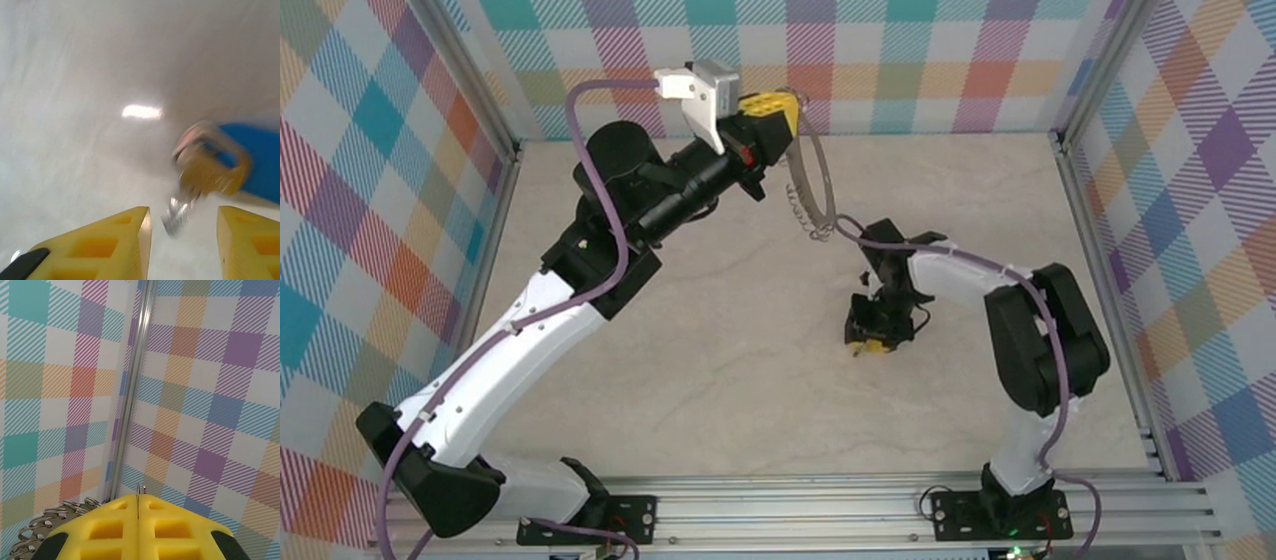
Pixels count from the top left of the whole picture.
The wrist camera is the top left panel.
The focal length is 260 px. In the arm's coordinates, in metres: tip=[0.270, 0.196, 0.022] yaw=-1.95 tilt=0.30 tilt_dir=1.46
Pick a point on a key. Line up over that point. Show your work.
Key: at (202, 172)
Spot straight below the gripper: (191, 195)
Gap right in the image ~ 0.005 m
Gap up in the image ~ 0.017 m
Image right, in the arm's axes = (cos(yaw), sin(yaw)) = (cos(-1.95), sin(-1.95)) = (-0.370, -0.929)
Image up, in the arm's axes = (-sin(yaw), cos(yaw)) = (0.929, -0.370)
Move = gap right * image right + gap up * image up = 0.005 * (-0.370, -0.929) + 0.017 * (0.929, -0.370) = (0.014, -0.011) m
Goal = tip + move = (0.270, 0.196) + (0.014, -0.011) = (0.284, 0.185) m
Length of the move = sqrt(0.014**2 + (-0.011)**2) = 0.018 m
Already lined up (within 0.02 m)? 0.018 < 0.02, so yes
